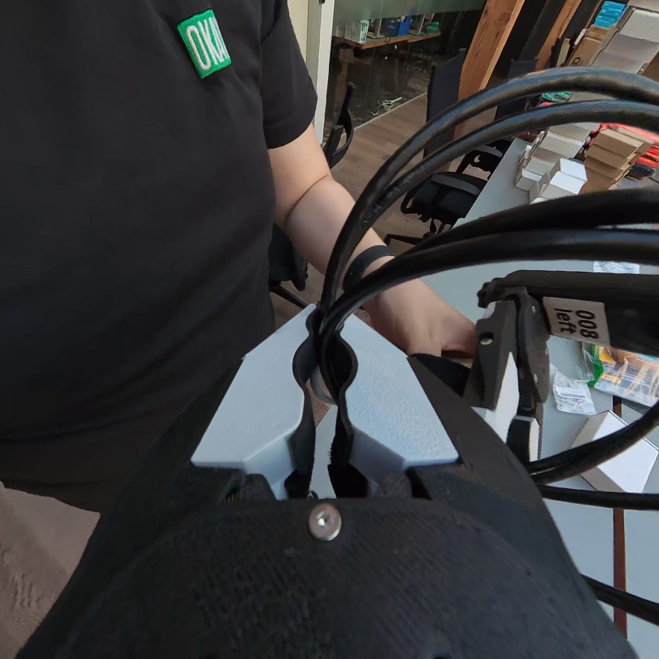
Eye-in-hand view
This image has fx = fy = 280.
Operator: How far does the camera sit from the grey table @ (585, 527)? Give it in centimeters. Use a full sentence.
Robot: In this image, the depth of the grey table @ (585, 527) is roughly 53.1 cm.
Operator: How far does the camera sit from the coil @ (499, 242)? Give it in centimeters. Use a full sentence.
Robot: In this image, the depth of the coil @ (499, 242) is roughly 6.5 cm.
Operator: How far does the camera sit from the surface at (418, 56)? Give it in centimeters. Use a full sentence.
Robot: In this image, the depth of the surface at (418, 56) is roughly 397.8 cm.
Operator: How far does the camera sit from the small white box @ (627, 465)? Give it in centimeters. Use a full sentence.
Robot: In this image, the depth of the small white box @ (627, 465) is roughly 55.7 cm.
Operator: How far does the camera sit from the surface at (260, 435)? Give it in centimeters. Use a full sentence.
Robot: In this image, the depth of the surface at (260, 435) is roughly 7.0 cm.
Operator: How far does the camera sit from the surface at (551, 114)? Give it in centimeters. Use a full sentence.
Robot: In this image, the depth of the surface at (551, 114) is roughly 8.9 cm.
